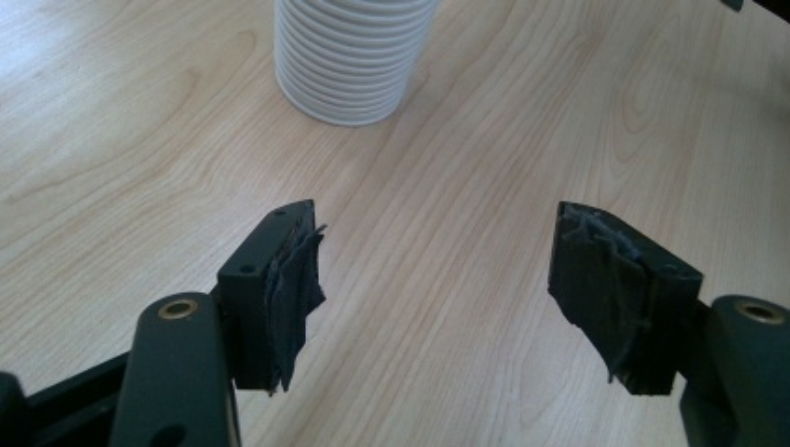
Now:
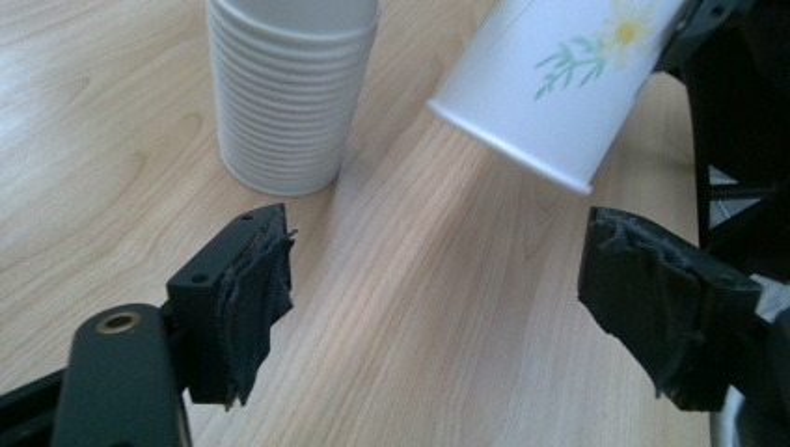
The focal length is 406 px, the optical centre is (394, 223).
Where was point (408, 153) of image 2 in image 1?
[476, 89]
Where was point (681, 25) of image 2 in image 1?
moved
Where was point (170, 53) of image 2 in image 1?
out of view
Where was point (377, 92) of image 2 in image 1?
[443, 18]
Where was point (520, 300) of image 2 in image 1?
hidden
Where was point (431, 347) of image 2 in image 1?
[493, 298]
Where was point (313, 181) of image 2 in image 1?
[375, 111]
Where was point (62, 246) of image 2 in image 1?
[116, 163]
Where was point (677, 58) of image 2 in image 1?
moved
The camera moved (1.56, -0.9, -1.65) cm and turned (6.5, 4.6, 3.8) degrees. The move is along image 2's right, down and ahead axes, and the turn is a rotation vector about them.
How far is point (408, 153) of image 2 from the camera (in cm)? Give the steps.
Match in image 1: (476, 89)
Lens distortion: small
Corrected for the turn = (476, 89) rotated by (-6.5, -4.6, -3.8) degrees = (433, 136)
Disparity in x = 433 − 408 = 25 px
Pixels from centre = 433 − 394 = 39 px
Depth = (focal length × move right − pixels from centre × move ahead) ÷ disparity = (406 × 1.56 − 39 × (-1.65)) ÷ 25 = (633.36 − (-64.35)) ÷ 25 = 697.71 ÷ 25 = 27.9 cm
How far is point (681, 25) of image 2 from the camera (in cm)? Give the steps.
Match in image 1: it moved, so can't triangulate
Depth by eye ≈ 11.9 cm
